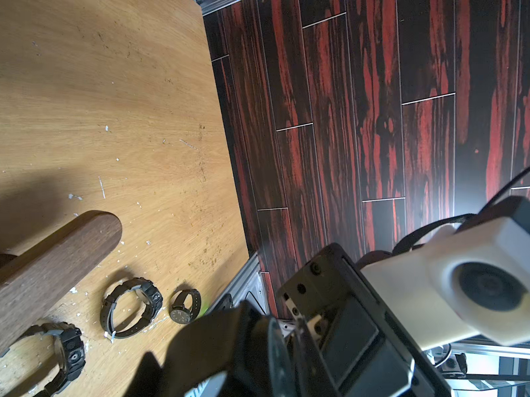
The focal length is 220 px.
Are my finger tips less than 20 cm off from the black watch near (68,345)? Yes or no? No.
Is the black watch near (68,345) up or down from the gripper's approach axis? Down.
